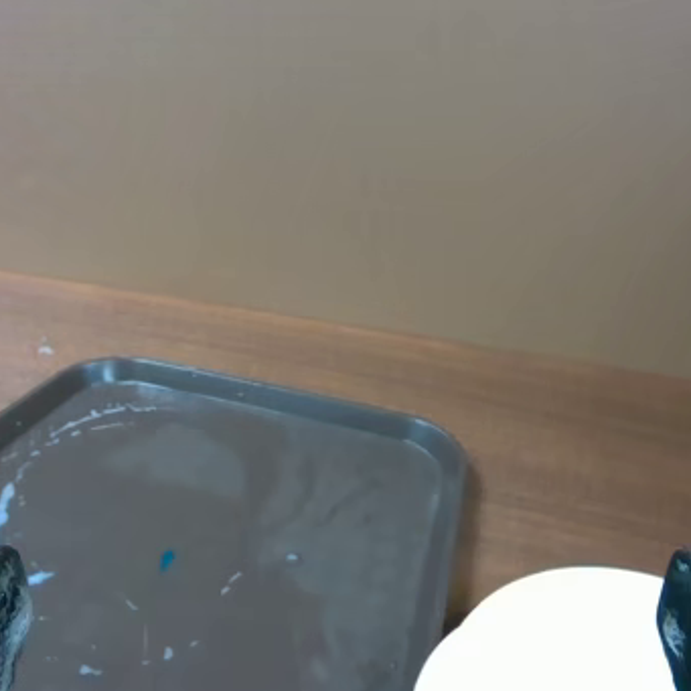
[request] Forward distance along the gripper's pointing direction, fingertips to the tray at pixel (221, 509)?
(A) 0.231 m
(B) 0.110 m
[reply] A
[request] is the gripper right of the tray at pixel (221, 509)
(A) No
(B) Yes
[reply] B
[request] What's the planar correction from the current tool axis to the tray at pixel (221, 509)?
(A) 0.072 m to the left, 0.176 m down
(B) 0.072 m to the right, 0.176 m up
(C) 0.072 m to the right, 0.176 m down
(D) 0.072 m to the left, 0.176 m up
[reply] A
